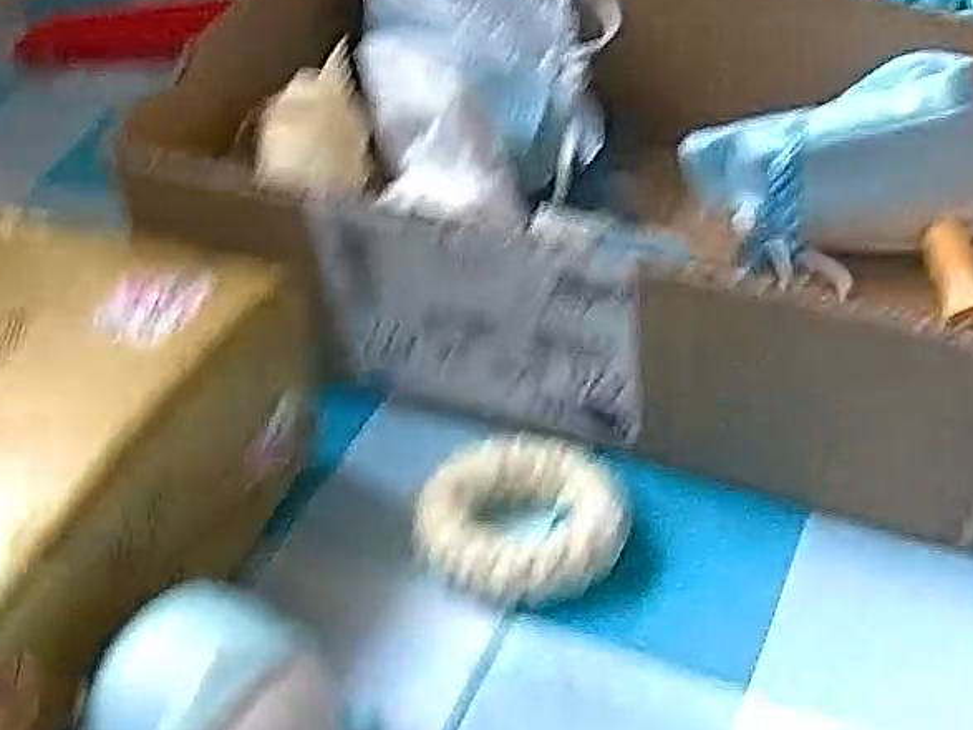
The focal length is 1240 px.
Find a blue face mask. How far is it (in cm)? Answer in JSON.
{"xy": [440, 17], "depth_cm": 32.7}
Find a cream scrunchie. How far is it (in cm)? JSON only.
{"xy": [541, 475], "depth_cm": 27.7}
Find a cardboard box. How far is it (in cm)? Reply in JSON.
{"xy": [854, 407], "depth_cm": 24.2}
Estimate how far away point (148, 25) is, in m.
0.461
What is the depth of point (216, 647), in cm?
21.3
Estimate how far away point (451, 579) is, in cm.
27.3
